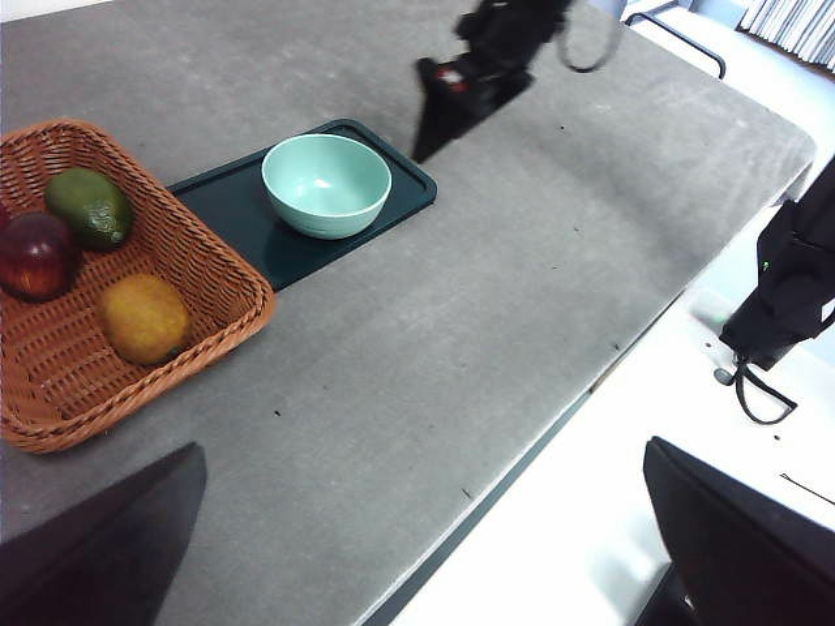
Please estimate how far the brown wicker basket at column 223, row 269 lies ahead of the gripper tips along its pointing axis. 34.4 cm
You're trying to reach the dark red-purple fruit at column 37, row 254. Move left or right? left
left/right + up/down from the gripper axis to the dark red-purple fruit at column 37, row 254 28.9 cm left; 4.2 cm down
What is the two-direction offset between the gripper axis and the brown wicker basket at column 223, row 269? 16.1 cm left; 5.9 cm down
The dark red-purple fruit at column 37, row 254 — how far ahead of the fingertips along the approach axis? 32.1 cm
